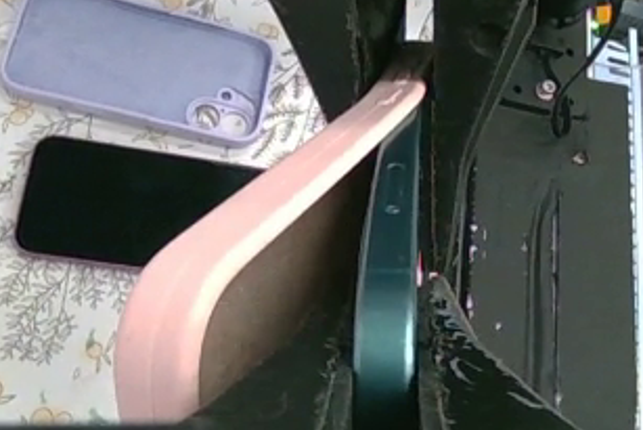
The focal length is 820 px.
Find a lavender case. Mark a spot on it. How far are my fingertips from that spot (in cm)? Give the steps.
Where the fingertips would meet: pixel (386, 296), depth ≈ 14.9 cm
Lavender case: pixel (97, 55), depth ≈ 48.6 cm
Ahead = object depth - fingertip depth = 48.6 - 14.9 = 33.7 cm
Right of the fingertips ≈ -17.7 cm
Down from the fingertips ≈ -9.9 cm
Straight-line distance = √(ahead² + right² + down²) = √(33.7² + (-17.7)² + (-9.9)²) = 39.3 cm
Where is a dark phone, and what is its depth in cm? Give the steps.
Position in the image: (97, 202)
Edge pixels: (126, 265), (145, 151)
Size in the image = √((145 - 126)² + (265 - 151)²) = 116 px
Real size ≈ 6.7 cm
Distance = focal length × real size / size in the image = 820 × 6.7 / 116 = 47.4 cm
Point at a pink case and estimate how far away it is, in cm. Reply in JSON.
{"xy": [223, 296], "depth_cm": 10.3}
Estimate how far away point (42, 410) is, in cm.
42.0
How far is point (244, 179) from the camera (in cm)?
48.5
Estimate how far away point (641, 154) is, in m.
0.589
